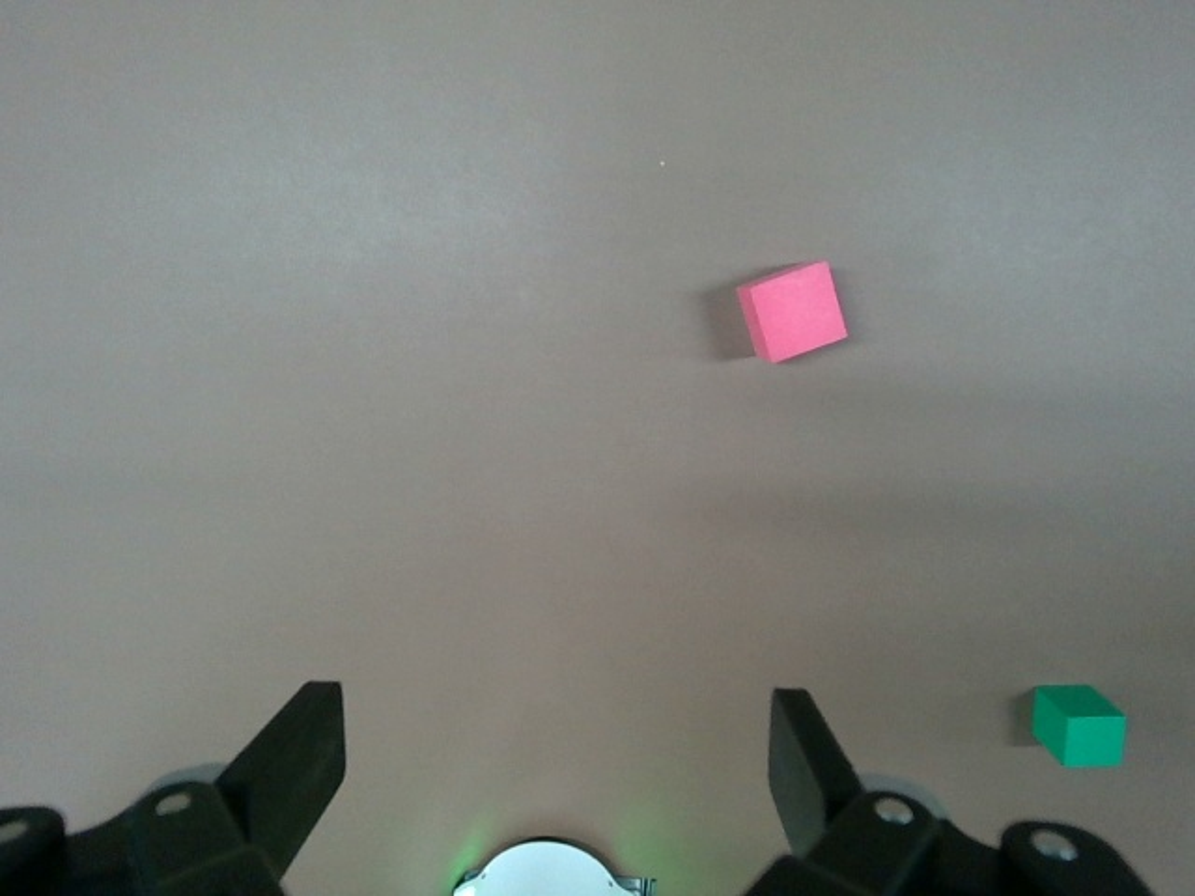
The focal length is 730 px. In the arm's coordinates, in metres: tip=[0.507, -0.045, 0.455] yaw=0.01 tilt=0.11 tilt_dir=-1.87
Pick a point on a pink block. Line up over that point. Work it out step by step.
Pink block: at (790, 307)
Going straight down, the gripper lands at: (608, 427)
Gap right in the image ≈ 0.137 m
Gap up in the image ≈ 0.098 m
Image right, in the arm's axes = (cos(yaw), sin(yaw)) = (cos(0.01), sin(0.01)) = (1.000, 0.010)
Image up, in the arm's axes = (-sin(yaw), cos(yaw)) = (-0.010, 1.000)
Move = gap right × image right + gap up × image up = 0.137 × (1.000, 0.010) + 0.098 × (-0.010, 1.000) = (0.136, 0.099) m
New position = tip + move = (0.507, -0.045) + (0.136, 0.099) = (0.643, 0.054) m
Length of the move = √(0.136² + 0.099²) = 0.168 m
Already lined up (within 0.02 m)? 0.168 ≥ 0.02, so no
